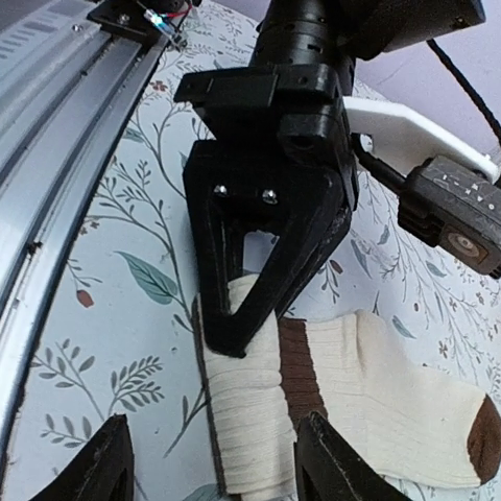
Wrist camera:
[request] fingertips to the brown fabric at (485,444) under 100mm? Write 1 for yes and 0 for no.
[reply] 0
